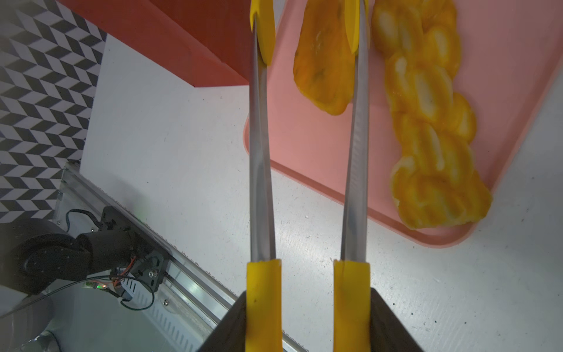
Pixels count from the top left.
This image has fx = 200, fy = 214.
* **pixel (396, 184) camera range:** 18 cm
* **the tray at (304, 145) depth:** 23 cm
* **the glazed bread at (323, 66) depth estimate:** 15 cm
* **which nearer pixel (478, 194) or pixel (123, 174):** Pixel (478, 194)
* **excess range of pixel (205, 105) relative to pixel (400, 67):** 12 cm
